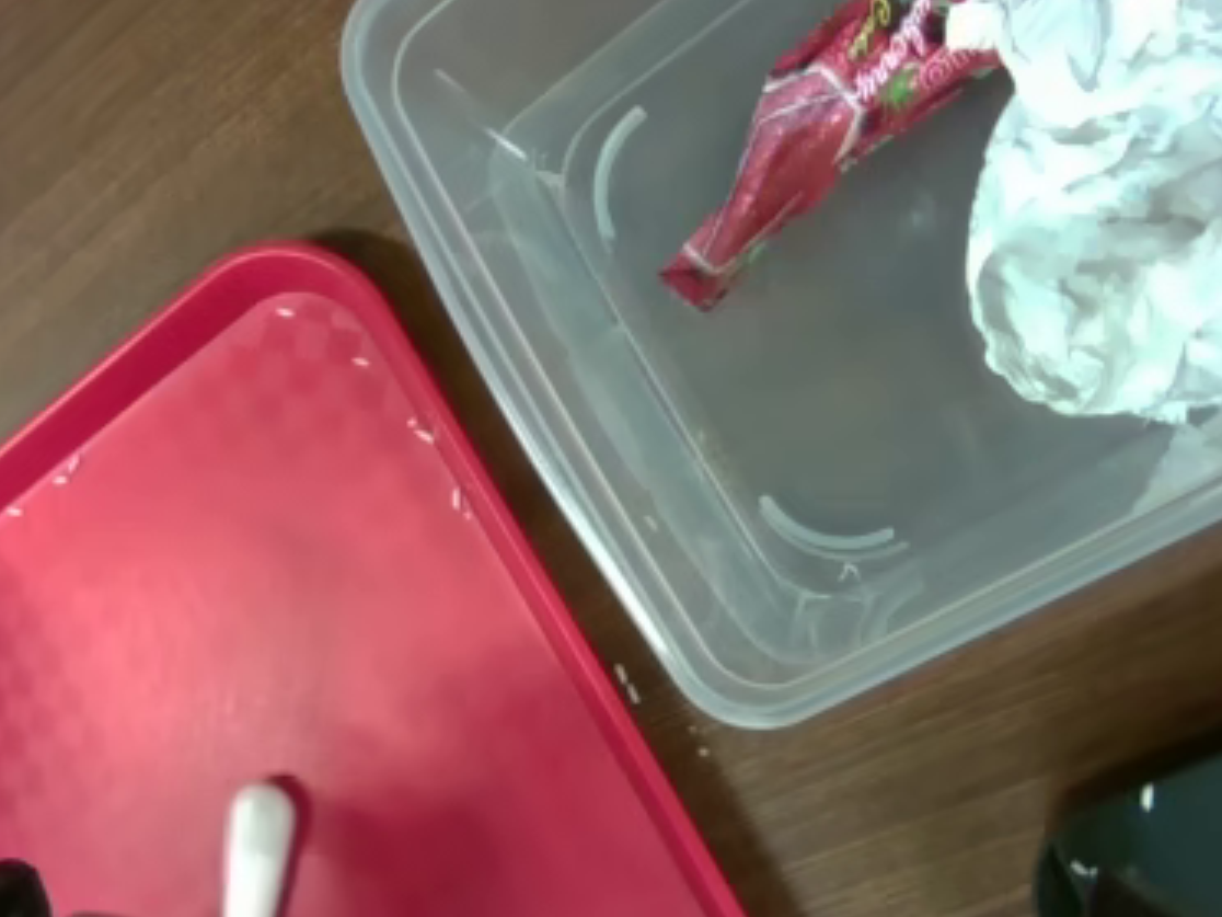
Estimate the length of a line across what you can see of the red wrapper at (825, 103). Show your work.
Actual size: about 3.4 cm
Edges: (779, 60), (873, 148)
Apparent size = sqrt((873 - 779)^2 + (148 - 60)^2) = 129 px
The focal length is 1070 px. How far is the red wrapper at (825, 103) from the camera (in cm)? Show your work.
Distance = focal length * actual size / apparent size = 1070 * 3.4 / 129 = 28.2 cm
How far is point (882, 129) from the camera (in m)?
0.283
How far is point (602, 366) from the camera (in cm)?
31.0
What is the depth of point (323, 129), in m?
0.355
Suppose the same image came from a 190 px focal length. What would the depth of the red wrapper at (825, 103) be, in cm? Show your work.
Distance = focal length * actual size / apparent size = 190 * 3.4 / 129 = 5.0 cm
